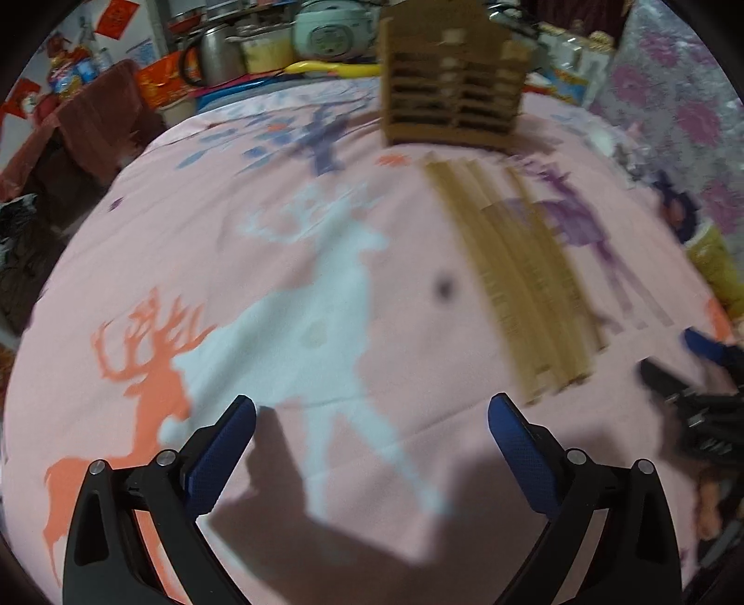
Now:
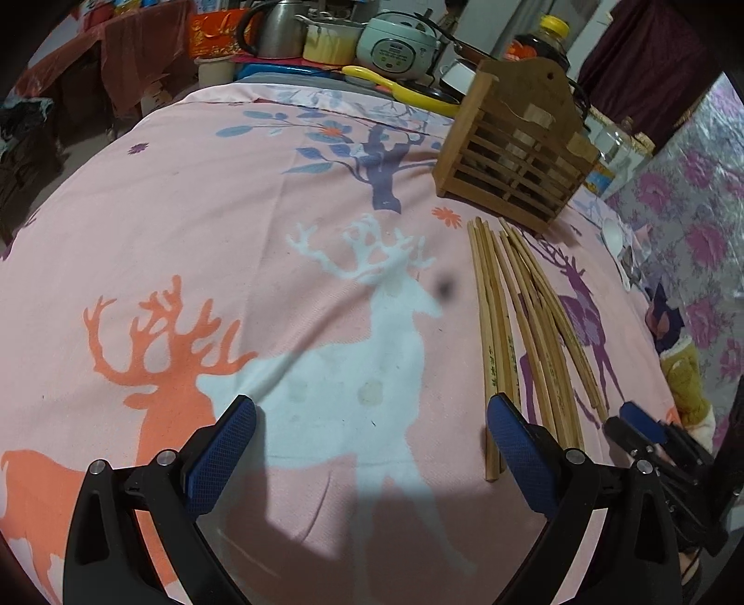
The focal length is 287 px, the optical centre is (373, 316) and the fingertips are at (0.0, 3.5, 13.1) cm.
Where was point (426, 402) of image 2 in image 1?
[376, 333]
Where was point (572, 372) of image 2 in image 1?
[572, 275]
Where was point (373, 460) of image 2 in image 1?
[320, 400]
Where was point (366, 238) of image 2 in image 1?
[306, 202]
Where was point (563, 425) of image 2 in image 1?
[566, 333]
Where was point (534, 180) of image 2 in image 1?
[476, 98]
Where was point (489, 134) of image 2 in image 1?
[415, 72]
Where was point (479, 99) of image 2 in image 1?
[386, 44]
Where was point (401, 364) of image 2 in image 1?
[345, 301]
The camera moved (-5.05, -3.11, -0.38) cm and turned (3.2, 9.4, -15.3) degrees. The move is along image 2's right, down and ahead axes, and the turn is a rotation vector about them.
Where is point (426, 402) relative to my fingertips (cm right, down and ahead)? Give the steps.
In image 1: (376, 333)
Lens distortion: small
Without the rotation = (376, 333) rotated by (-3.2, -9.4, 15.3) degrees = (322, 343)
Parallax in x = 322 - 426 = -104 px
Pixels from centre = 322 - 373 = -51 px
Depth = (focal length * move right - pixels from centre * move ahead) / parallax = (287 * (-5.05) - (-51) * (-0.38)) / (-104) = (-1449.35 - 19.38) / (-104) = -1468.73 / (-104) = 14.1 cm
Right of the camera: about 2.7 cm
Down from the camera: about 4.4 cm
Offset = (right, down, depth) - fingertips = (2.7, 4.4, 14.1) - (0.0, 3.5, 13.1) = (2.7, 0.9, 1.0) cm
If I closed now, would that point be between the fingertips? maybe
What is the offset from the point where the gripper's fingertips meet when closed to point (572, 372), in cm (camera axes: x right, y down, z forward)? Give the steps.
In image 1: (572, 275)
Lens distortion: too large to triangulate
Depth by eye: about 18.8 cm
Right of the camera: about 16.0 cm
Down from the camera: about 4.5 cm
Offset = (right, down, depth) - fingertips = (16.0, 4.5, 18.8) - (0.0, 3.5, 13.1) = (16.0, 1.0, 5.7) cm
If I closed now, would that point be between the fingertips? no
